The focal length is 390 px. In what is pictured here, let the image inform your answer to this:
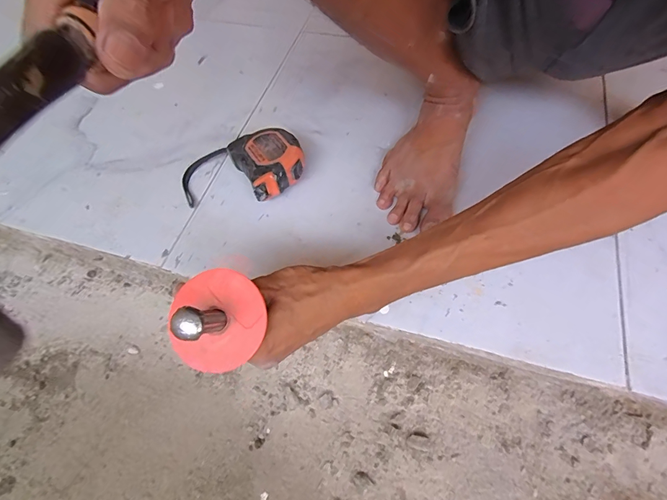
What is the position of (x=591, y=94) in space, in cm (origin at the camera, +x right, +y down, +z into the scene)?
(37.5, -22.7, 55.3)

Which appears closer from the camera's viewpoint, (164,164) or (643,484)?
(643,484)

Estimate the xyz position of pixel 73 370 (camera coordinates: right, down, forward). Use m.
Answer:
(-0.299, 0.138, 0.456)

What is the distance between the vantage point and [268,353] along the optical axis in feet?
1.02

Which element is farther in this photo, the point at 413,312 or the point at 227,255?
the point at 227,255

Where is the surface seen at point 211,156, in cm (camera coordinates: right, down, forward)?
(-17.1, -13.2, 54.0)

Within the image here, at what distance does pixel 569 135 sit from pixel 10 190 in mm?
804

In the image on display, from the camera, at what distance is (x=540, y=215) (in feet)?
0.91

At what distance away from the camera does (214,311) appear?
0.30 m

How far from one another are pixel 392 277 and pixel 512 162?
1.345 feet

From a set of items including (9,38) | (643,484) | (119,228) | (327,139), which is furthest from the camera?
(9,38)

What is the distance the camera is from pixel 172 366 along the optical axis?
17.93 inches

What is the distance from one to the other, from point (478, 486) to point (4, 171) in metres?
0.71

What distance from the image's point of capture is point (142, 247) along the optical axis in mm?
481

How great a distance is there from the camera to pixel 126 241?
48.7 centimetres

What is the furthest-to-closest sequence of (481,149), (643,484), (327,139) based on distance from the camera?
1. (481,149)
2. (327,139)
3. (643,484)

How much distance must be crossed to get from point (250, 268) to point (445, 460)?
0.29m

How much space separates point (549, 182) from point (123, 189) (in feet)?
1.68

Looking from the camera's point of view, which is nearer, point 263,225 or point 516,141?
point 263,225

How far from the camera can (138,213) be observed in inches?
20.05

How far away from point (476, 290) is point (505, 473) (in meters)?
0.18

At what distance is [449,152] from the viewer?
45.7 centimetres

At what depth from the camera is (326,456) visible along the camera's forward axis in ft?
1.31
